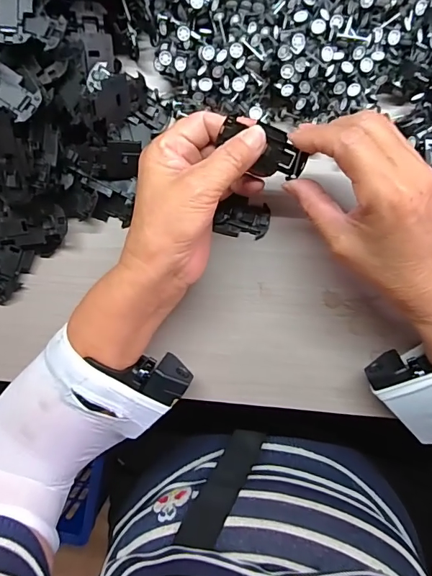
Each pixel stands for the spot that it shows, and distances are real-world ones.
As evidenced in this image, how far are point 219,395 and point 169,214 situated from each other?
0.17 m

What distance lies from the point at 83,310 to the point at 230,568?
0.21 m

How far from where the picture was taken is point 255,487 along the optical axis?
389mm

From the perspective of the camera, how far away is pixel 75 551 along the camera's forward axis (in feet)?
2.37

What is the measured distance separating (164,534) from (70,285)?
0.767 feet

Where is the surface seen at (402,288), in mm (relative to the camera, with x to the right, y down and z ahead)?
(116, 0, 262)

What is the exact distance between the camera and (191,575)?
0.912ft

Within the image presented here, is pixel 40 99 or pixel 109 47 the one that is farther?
pixel 109 47

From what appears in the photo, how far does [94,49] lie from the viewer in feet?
1.03

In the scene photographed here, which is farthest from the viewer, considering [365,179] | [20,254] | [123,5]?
[20,254]

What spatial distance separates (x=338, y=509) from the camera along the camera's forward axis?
1.235 feet

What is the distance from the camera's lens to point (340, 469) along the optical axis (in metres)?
0.44

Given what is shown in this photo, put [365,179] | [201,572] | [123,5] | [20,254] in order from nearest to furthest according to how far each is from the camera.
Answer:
[365,179], [201,572], [123,5], [20,254]

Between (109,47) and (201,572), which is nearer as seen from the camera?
(201,572)

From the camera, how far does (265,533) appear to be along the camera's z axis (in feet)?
1.16

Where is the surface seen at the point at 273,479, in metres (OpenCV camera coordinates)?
(0.055, 0.182, 0.400)

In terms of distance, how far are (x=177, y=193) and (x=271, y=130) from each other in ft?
0.25

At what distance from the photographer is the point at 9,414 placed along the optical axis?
315 mm

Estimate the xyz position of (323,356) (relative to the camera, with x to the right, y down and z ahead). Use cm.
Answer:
(9.0, 5.7, 35.2)

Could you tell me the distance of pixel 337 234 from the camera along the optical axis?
272 millimetres

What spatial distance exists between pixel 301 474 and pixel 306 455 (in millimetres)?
23

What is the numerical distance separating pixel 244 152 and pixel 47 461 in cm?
27.1
